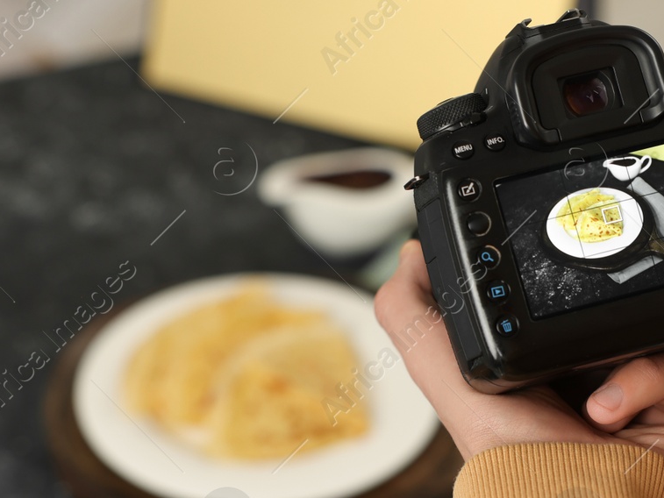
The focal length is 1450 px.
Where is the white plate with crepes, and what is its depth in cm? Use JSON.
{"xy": [267, 476], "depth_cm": 97.6}
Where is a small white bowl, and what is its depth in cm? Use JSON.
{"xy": [342, 202], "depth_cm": 113.9}
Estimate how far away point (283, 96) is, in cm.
136.3
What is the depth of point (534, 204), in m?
0.73
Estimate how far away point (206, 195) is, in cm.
126.0
